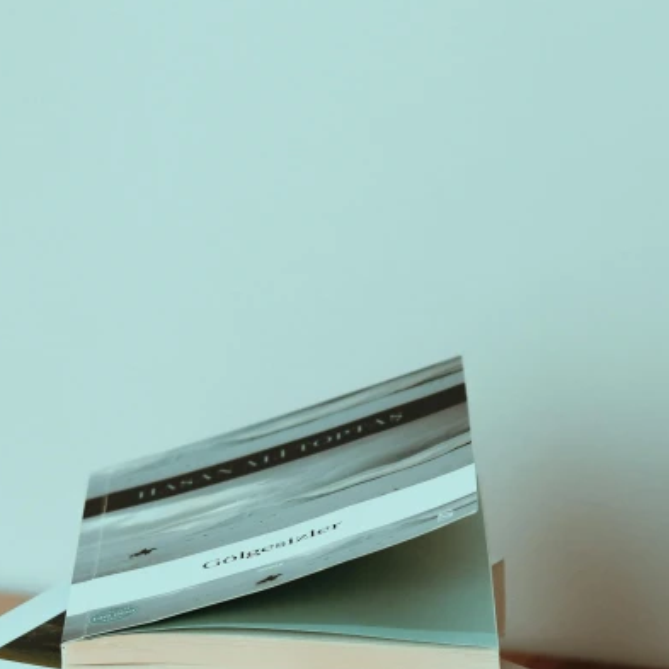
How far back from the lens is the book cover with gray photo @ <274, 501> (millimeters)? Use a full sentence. From the viewpoint of this photo, the book cover with gray photo @ <274, 501> is 775 millimeters away.
